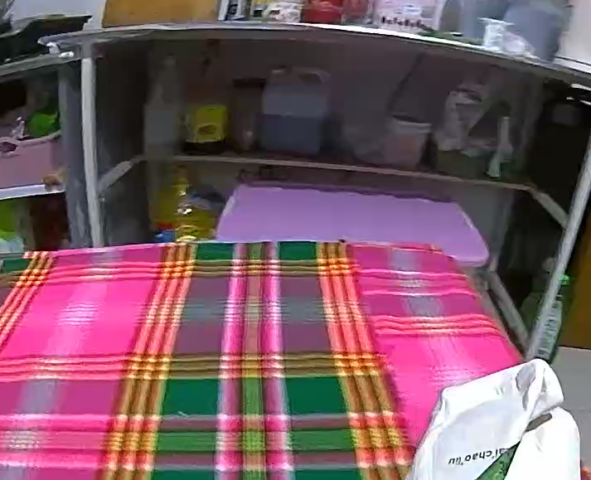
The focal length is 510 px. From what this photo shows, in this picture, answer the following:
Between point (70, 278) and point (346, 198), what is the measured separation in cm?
83.4

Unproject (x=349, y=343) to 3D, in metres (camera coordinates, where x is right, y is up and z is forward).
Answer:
(0.037, -0.072, 0.346)

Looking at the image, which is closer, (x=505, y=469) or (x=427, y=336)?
(x=505, y=469)

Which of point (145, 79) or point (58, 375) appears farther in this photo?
point (145, 79)

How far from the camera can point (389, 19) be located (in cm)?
115.7

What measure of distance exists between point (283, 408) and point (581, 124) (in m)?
1.192

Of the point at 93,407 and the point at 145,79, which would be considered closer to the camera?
the point at 93,407

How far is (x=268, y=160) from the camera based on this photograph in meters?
1.237

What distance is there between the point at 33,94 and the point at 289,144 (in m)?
0.622

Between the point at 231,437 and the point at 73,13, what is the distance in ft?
4.538

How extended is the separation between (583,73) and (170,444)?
92.5cm

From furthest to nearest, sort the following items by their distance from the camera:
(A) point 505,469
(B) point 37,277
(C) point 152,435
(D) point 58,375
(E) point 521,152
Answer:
1. (E) point 521,152
2. (B) point 37,277
3. (D) point 58,375
4. (C) point 152,435
5. (A) point 505,469

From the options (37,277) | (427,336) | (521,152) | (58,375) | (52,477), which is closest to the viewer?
(52,477)

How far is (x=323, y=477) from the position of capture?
0.778 ft

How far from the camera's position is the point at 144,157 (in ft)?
4.081

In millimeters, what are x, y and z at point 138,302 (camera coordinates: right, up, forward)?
(-126, -43, 395)

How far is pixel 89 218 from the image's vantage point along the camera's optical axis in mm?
1030

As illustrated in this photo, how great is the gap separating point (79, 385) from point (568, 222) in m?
0.976

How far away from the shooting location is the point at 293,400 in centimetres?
29.3

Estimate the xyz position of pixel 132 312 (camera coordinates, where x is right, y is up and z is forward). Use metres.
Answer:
(-0.128, -0.049, 0.382)

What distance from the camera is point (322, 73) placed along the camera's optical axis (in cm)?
119.5

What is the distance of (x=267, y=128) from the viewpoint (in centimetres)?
123.4

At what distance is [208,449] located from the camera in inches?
10.04
